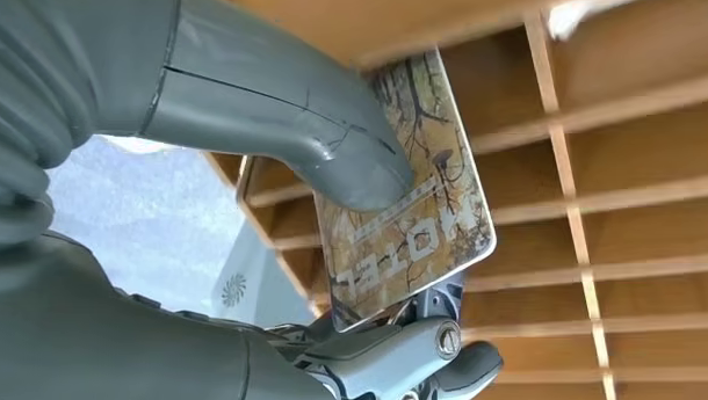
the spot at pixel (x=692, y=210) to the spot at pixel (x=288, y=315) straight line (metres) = 1.231
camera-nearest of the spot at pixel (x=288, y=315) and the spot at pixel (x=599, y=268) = spot at pixel (x=599, y=268)
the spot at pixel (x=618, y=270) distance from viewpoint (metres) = 0.136
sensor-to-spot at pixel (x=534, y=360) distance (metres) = 0.175
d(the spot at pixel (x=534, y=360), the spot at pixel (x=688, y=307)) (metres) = 0.056
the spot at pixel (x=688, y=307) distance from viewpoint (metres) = 0.141
